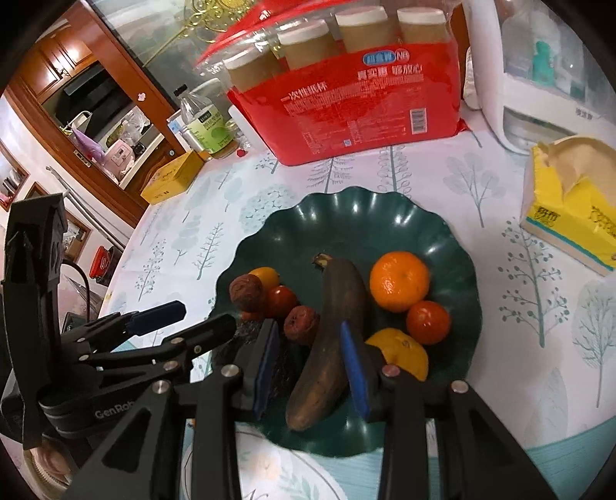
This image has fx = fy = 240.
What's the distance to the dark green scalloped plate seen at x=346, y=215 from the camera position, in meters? 0.232 meters
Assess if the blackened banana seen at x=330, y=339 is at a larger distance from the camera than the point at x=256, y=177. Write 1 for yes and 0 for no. 0
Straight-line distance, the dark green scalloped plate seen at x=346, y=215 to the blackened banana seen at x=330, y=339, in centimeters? 13.0 centimeters
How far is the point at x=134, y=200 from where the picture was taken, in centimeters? 100.7 centimeters
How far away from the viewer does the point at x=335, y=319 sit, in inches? 6.2 inches
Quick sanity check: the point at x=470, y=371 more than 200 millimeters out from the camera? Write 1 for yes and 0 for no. 0
